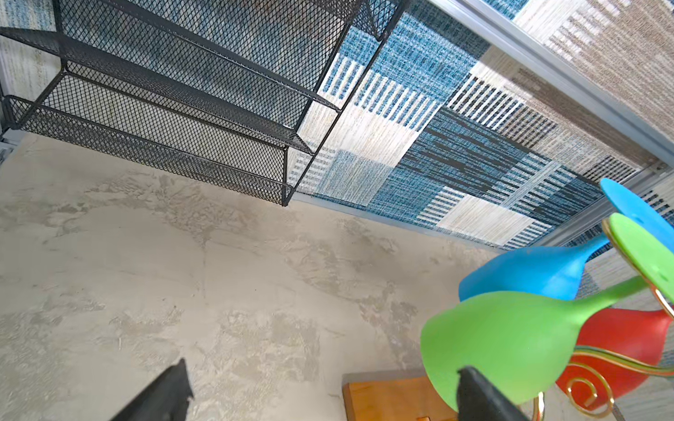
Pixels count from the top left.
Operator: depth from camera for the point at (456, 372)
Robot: 24.4 centimetres
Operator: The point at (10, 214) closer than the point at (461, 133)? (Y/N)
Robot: Y
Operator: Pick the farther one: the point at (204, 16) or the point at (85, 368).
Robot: the point at (204, 16)
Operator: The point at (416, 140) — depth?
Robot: 59.6 centimetres
